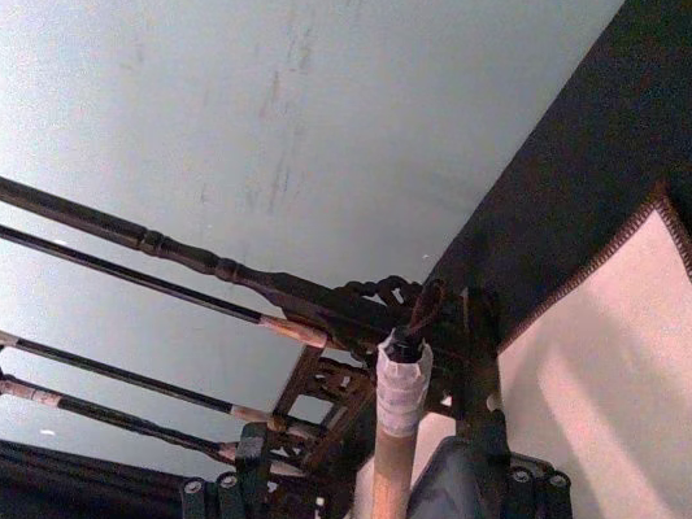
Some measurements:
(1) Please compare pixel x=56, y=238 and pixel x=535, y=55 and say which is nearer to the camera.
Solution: I'd say pixel x=535, y=55.
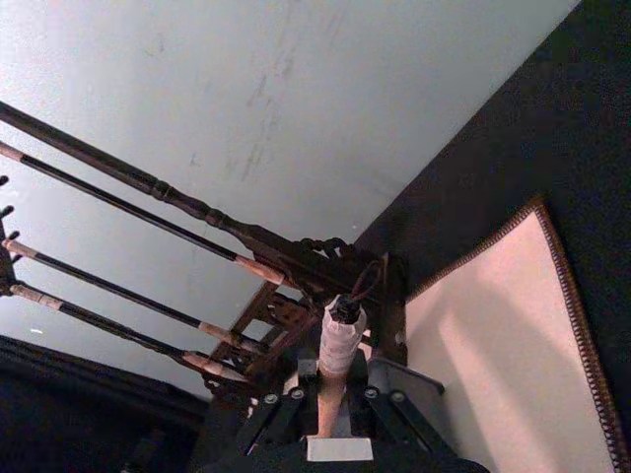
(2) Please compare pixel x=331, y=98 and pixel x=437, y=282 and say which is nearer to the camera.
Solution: I'd say pixel x=437, y=282.
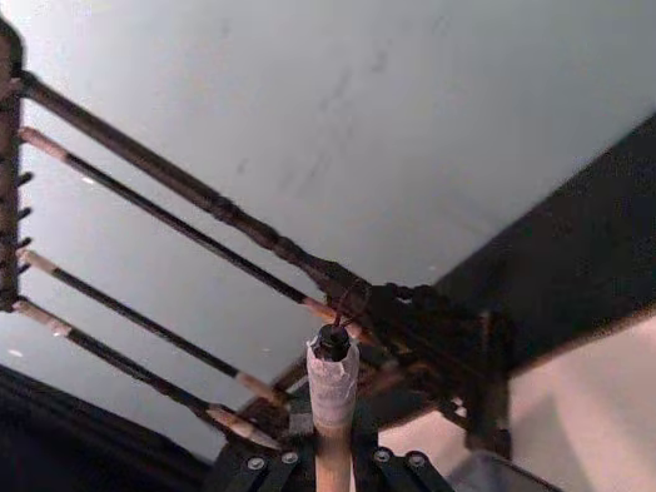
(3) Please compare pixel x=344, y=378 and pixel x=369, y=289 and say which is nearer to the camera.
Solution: I'd say pixel x=344, y=378.
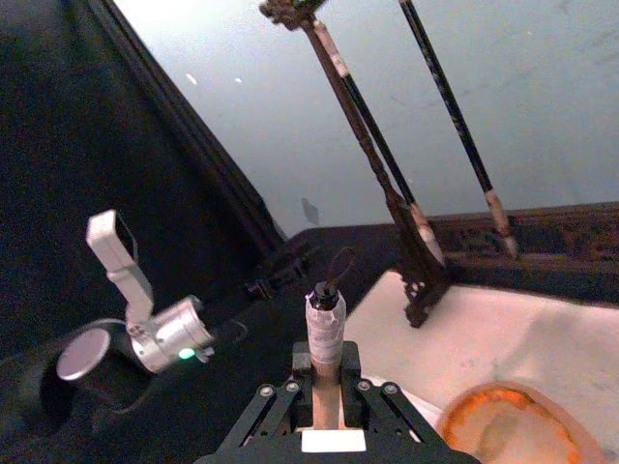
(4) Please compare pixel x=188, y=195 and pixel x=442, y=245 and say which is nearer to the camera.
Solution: I'd say pixel x=442, y=245.
